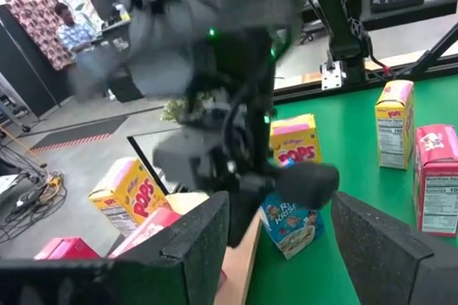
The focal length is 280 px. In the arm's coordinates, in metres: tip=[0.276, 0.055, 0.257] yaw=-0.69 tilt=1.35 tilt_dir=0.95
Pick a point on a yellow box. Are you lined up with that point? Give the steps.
Yellow box: at (393, 107)
Spot straight below the gripper: below the image
Gap right in the image ≈ 0.154 m
Gap up in the image ≈ 0.283 m
Image right, in the arm's axes = (cos(yaw), sin(yaw)) = (cos(-0.69), sin(-0.69)) = (0.771, -0.637)
Image up, in the arm's axes = (-sin(yaw), cos(yaw)) = (0.637, 0.771)
Move = gap right · image right + gap up · image up = 0.154 · (0.771, -0.637) + 0.283 · (0.637, 0.771) = (0.299, 0.120) m
Goal = tip + move = (0.276, 0.055) + (0.299, 0.120) = (0.575, 0.175) m
Length of the move = √(0.299² + 0.120²) = 0.322 m
Lined up (within 0.02 m)? 0.322 ≥ 0.02, so no
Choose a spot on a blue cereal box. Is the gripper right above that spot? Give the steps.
Blue cereal box: at (293, 224)
Spot straight below the gripper: below the image
Gap right in the image ≈ -0.020 m
Gap up in the image ≈ 0.169 m
Image right, in the arm's axes = (cos(yaw), sin(yaw)) = (cos(-0.69), sin(-0.69)) = (0.771, -0.637)
Image up, in the arm's axes = (-sin(yaw), cos(yaw)) = (0.637, 0.771)
Move = gap right · image right + gap up · image up = -0.020 · (0.771, -0.637) + 0.169 · (0.637, 0.771) = (0.092, 0.143) m
Goal = tip + move = (0.276, 0.055) + (0.092, 0.143) = (0.368, 0.198) m
Length of the move = √(0.092² + 0.143²) = 0.170 m
Lined up (within 0.02 m)? 0.170 ≥ 0.02, so no
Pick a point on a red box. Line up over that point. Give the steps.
Red box: at (441, 163)
Spot straight below the gripper: below the image
Gap right in the image ≈ 0.149 m
Gap up in the image ≈ 0.151 m
Image right, in the arm's axes = (cos(yaw), sin(yaw)) = (cos(-0.69), sin(-0.69)) = (0.771, -0.637)
Image up, in the arm's axes = (-sin(yaw), cos(yaw)) = (0.637, 0.771)
Move = gap right · image right + gap up · image up = 0.149 · (0.771, -0.637) + 0.151 · (0.637, 0.771) = (0.211, 0.022) m
Goal = tip + move = (0.276, 0.055) + (0.211, 0.022) = (0.487, 0.077) m
Length of the move = √(0.211² + 0.022²) = 0.212 m
Lined up before the move (within 0.02 m)? 0.212 ≥ 0.02, so no
